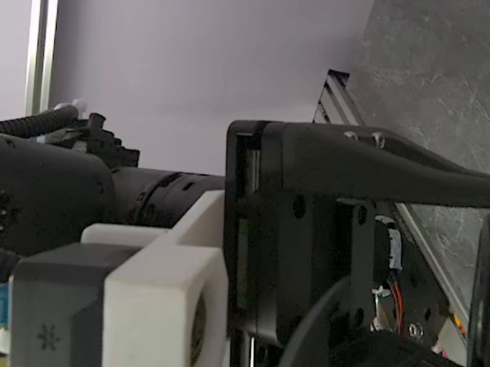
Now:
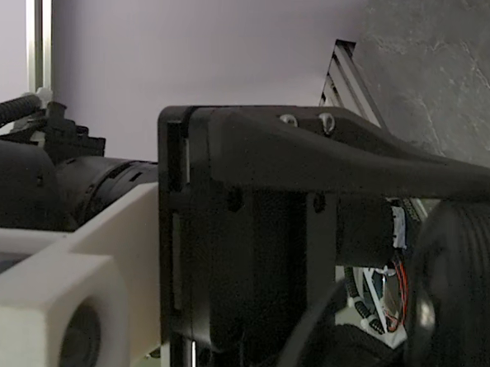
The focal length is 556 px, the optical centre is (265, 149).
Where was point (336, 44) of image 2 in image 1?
[329, 75]
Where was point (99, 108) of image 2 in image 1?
hidden
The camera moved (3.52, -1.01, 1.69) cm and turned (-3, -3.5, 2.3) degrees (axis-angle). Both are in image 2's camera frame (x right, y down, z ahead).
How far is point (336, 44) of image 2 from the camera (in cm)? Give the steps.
Match in image 1: (329, 75)
Lens distortion: small, but non-square pixels can throw off triangulation
Depth: about 72.4 cm
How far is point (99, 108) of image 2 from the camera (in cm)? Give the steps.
Match in image 1: hidden, so can't triangulate
Depth: about 75.1 cm
